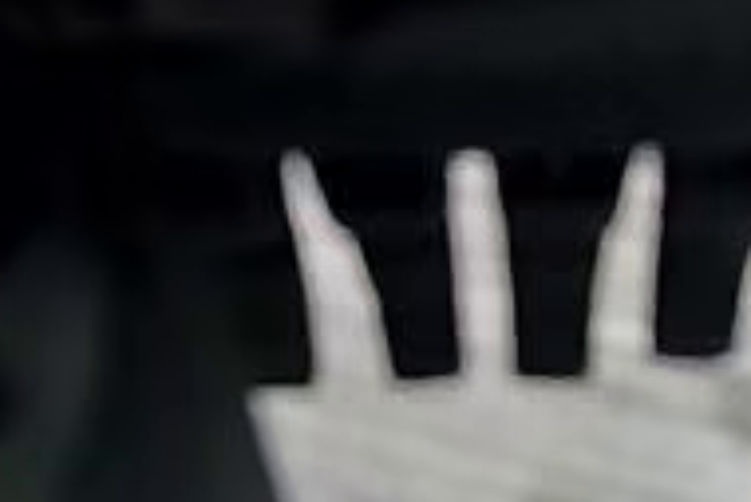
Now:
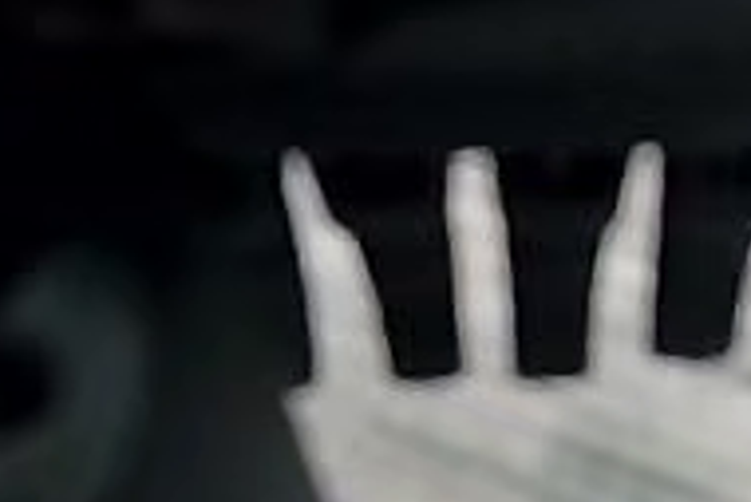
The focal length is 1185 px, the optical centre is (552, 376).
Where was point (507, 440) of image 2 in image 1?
out of view
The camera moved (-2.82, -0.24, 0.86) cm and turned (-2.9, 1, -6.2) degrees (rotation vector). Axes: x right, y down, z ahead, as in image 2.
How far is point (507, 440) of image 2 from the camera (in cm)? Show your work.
Same point in image 1: out of view, so can't triangulate
Estimated depth ~ 56.3 cm
